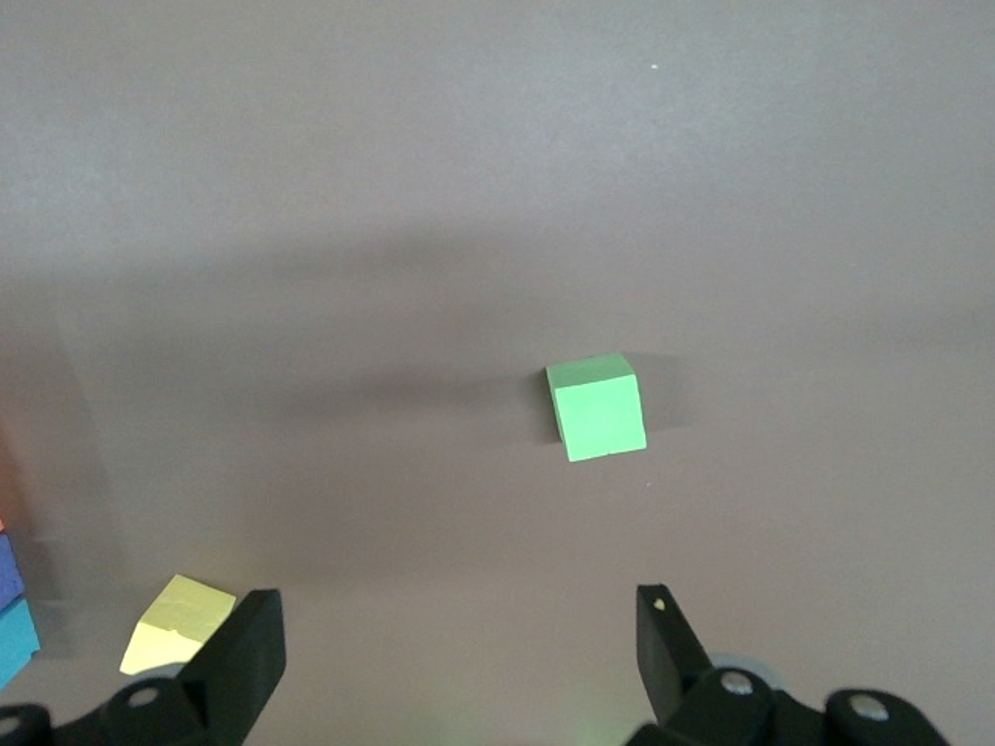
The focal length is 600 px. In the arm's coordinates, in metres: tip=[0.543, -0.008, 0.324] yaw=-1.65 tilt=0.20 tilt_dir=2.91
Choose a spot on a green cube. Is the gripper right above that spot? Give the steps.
Green cube: pixel (596, 389)
Where the gripper would land: (494, 322)
Gap right in the picture ≈ 0.074 m
Gap up in the picture ≈ -0.037 m
Picture right, in the arm's axes = (cos(yaw), sin(yaw)) = (cos(-1.65), sin(-1.65)) = (-0.079, -0.997)
Picture up, in the arm's axes = (-sin(yaw), cos(yaw)) = (0.997, -0.079)
Move = gap right · picture right + gap up · picture up = 0.074 · (-0.079, -0.997) + (-0.037) · (0.997, -0.079) = (-0.043, -0.071) m
Target = tip + move = (0.543, -0.008) + (-0.043, -0.071) = (0.500, -0.079) m
Distance to move = √((-0.043)² + (-0.071)²) = 0.083 m
Lined up (within 0.02 m)? 0.083 ≥ 0.02, so no
